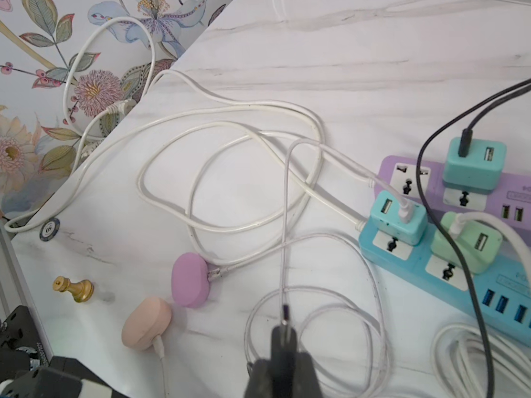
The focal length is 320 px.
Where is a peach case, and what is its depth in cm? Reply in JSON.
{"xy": [147, 323], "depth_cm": 36.7}
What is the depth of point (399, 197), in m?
0.261
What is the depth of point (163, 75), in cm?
61.8
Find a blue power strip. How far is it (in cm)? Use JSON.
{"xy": [517, 291], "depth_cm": 24.9}
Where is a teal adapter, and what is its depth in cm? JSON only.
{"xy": [472, 162], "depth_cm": 26.0}
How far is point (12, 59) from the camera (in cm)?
51.4
